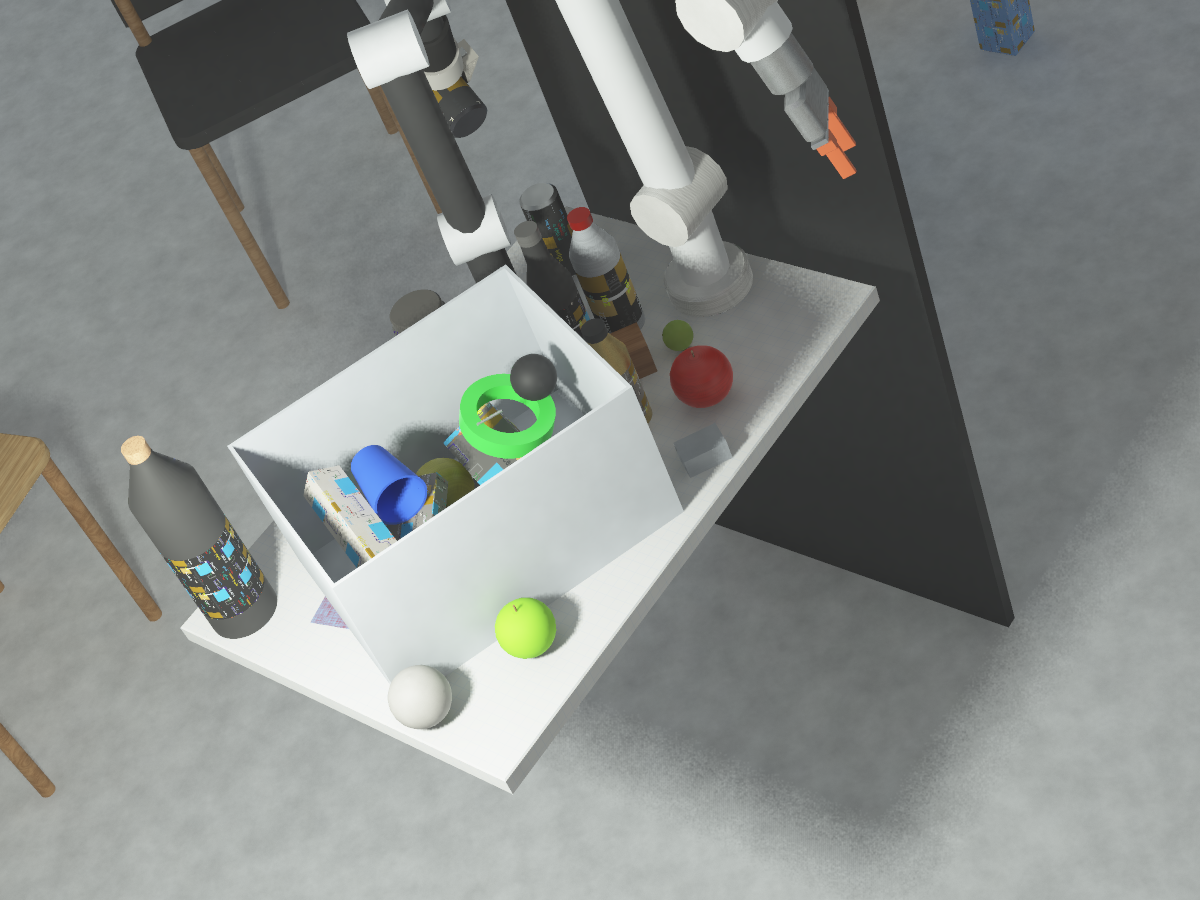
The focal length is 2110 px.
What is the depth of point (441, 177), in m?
2.583
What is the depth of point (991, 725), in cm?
315.1
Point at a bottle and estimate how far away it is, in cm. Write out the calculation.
Pixel: (602, 273)
Endpoints: (579, 280), (623, 262)
Size in pixels = √((623 − 579)² + (280 − 262)²) = 48 px
True size ≈ 5.9 cm
Distance from the camera = focal length × true size ÷ size in pixels = 2110 × 5.9 ÷ 48 = 259.4 cm
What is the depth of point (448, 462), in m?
2.580
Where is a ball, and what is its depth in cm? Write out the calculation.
Pixel: (533, 377)
Endpoints: (510, 377), (556, 377)
Size in pixels = 556 − 510 = 46 px
True size ≈ 5.5 cm
Distance from the camera = focal length × true size ÷ size in pixels = 2110 × 5.5 ÷ 46 = 252.3 cm
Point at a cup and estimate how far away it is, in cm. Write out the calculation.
Pixel: (388, 485)
Endpoints: (356, 454), (415, 514)
Size in pixels = √((415 − 356)² + (514 − 454)²) = 84 px
True size ≈ 9.9 cm
Distance from the camera = focal length × true size ÷ size in pixels = 2110 × 9.9 ÷ 84 = 248.7 cm
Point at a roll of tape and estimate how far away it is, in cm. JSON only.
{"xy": [498, 439], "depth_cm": 250.1}
